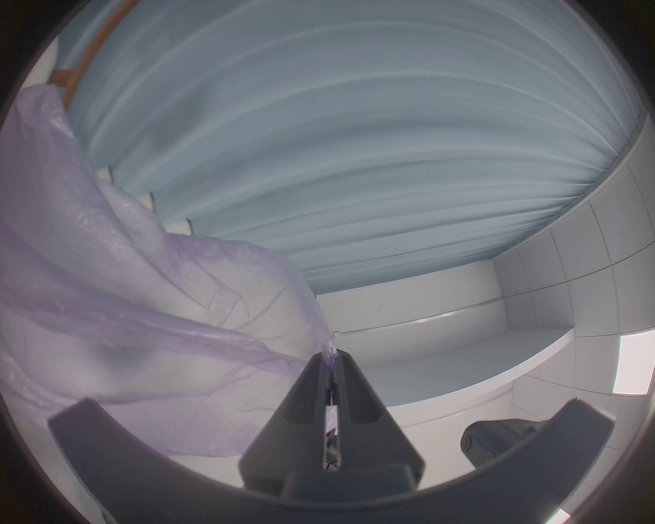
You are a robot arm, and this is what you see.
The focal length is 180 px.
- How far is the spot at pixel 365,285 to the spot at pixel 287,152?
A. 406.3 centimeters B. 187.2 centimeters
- B. 187.2 centimeters
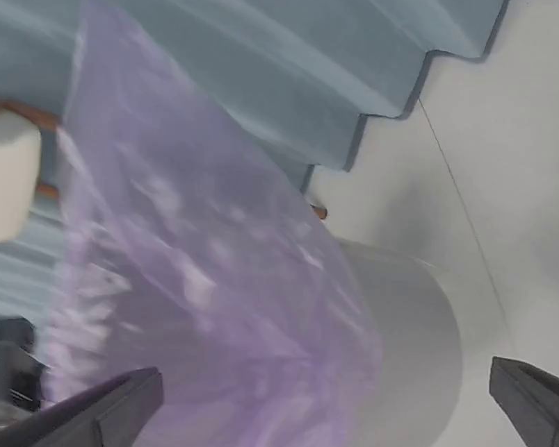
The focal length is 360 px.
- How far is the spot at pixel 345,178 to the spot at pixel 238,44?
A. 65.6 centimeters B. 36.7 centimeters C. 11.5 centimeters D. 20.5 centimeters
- B. 36.7 centimeters
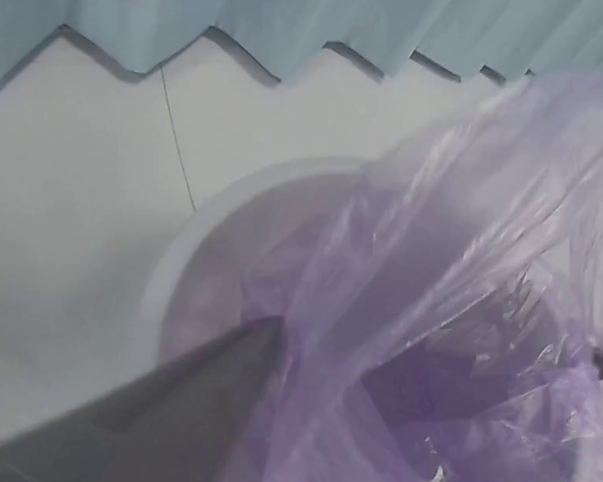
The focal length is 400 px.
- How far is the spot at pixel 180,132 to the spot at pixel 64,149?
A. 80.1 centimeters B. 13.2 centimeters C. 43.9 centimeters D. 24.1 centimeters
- B. 13.2 centimeters
